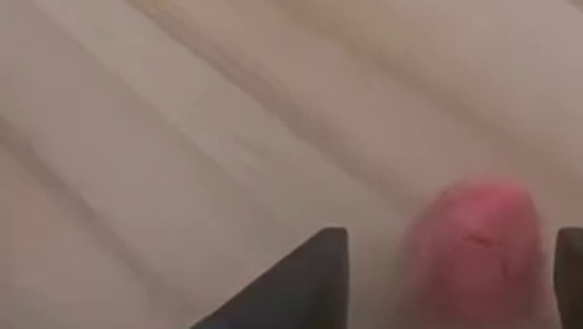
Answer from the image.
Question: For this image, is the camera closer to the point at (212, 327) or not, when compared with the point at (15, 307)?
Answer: yes

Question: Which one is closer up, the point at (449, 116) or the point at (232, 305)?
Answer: point at (232, 305)

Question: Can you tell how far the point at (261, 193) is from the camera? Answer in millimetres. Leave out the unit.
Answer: 127

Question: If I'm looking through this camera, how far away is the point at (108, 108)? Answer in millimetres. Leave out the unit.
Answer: 138

